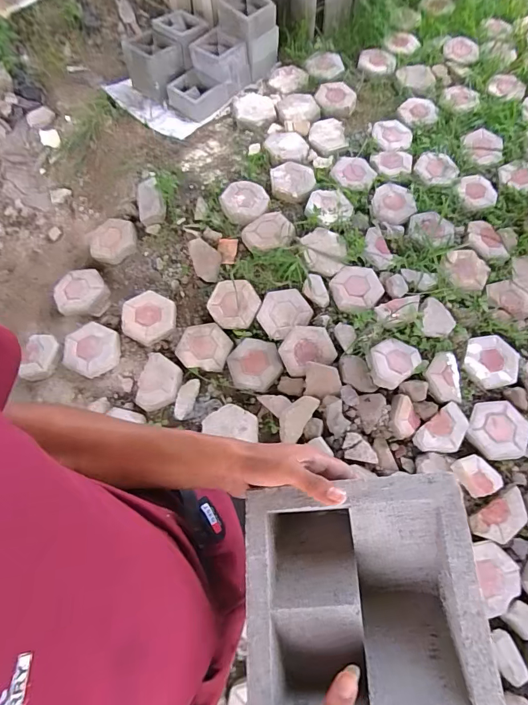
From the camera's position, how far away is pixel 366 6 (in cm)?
220.9

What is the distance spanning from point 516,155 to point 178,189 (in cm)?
162.6

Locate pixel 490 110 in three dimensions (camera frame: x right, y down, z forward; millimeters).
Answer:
(1175, -1248, 1977)

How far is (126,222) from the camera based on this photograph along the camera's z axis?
1.782 m

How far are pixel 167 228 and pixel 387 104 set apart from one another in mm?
1393

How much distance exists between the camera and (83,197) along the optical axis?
1919 mm

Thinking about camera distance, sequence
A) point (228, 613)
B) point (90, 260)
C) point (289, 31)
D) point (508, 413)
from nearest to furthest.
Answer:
point (228, 613) → point (508, 413) → point (90, 260) → point (289, 31)

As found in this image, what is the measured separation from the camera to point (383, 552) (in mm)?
367

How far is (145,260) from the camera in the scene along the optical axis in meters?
1.757

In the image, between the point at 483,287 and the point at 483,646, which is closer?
the point at 483,646

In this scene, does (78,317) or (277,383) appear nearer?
(277,383)

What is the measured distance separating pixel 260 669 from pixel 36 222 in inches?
81.99

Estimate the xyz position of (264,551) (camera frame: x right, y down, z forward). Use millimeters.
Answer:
(3, 181, 365)

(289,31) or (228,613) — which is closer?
(228,613)

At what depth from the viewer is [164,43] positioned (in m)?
1.890

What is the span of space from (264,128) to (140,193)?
69.0 centimetres

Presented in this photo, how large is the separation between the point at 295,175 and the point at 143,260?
2.516ft

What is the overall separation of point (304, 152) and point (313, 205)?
43.5cm

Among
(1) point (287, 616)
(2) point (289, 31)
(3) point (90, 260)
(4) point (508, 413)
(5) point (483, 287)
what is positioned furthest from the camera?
(2) point (289, 31)

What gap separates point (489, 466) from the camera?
1.284 m

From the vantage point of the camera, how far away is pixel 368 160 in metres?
1.877

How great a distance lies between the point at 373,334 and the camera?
1.471 metres

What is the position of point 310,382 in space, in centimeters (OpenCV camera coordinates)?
(18.1, 10.6, 146.5)
